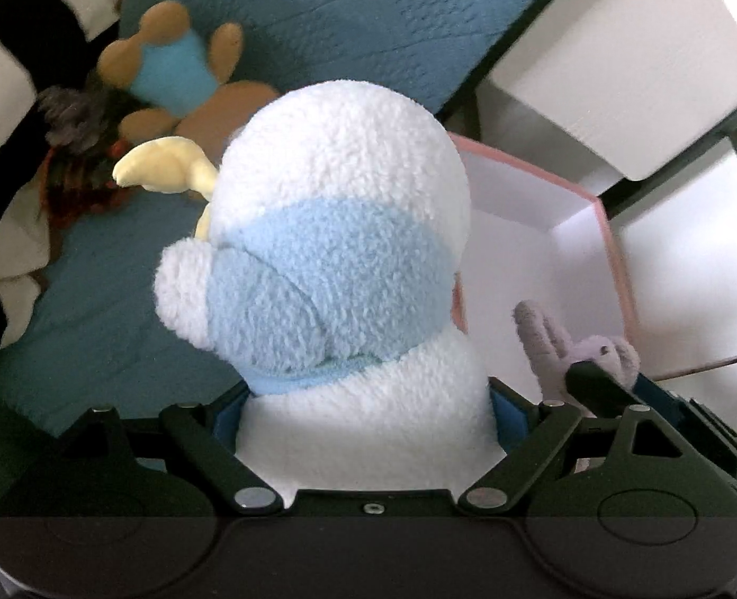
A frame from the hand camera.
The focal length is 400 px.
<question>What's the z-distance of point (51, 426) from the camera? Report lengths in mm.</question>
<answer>Roughly 263 mm.</answer>
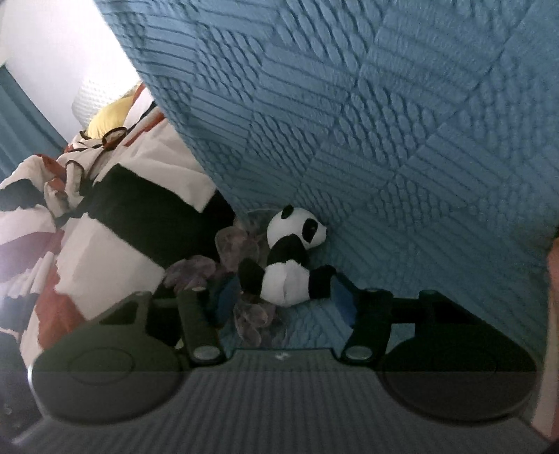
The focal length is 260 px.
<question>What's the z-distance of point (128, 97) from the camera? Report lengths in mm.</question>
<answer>Roughly 885 mm.</answer>
